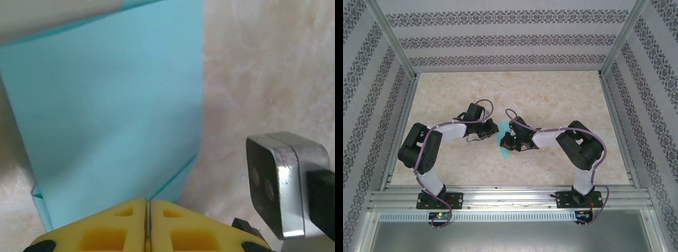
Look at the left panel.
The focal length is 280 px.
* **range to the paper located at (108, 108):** 116 mm
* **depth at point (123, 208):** 83 mm
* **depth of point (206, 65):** 157 mm
